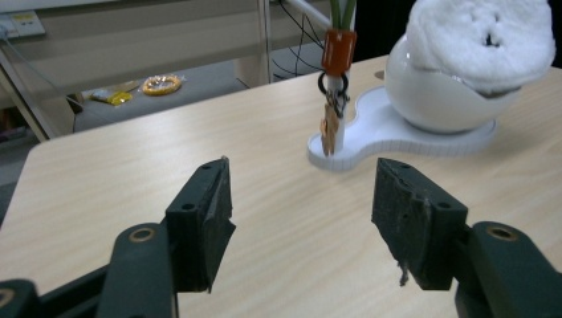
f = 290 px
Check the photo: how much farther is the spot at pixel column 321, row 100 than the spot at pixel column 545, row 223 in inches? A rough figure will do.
8
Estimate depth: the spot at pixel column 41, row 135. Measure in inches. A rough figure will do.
52
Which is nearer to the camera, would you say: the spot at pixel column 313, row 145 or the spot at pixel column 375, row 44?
spot at pixel column 313, row 145
